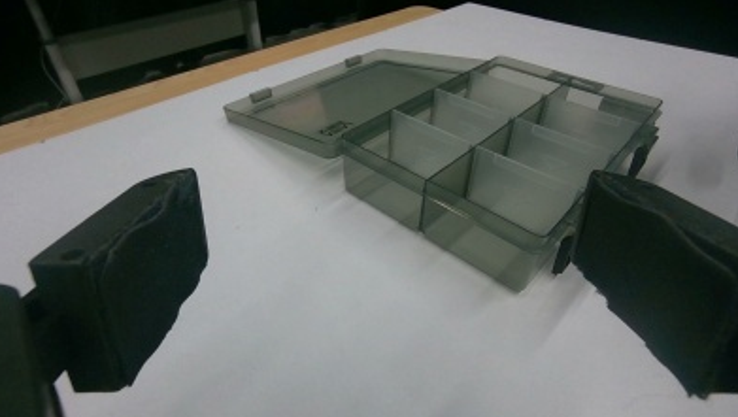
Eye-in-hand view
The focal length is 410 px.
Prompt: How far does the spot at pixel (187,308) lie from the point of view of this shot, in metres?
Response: It's roughly 0.199 m from the lens.

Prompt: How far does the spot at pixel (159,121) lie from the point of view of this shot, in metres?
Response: It's roughly 0.341 m from the lens.

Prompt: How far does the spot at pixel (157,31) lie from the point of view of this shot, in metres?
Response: It's roughly 1.526 m from the lens.

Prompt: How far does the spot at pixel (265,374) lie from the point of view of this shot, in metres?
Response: It's roughly 0.175 m from the lens.

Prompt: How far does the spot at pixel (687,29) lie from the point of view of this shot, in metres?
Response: It's roughly 0.758 m from the lens.

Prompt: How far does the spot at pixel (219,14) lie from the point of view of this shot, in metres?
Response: It's roughly 1.648 m from the lens.

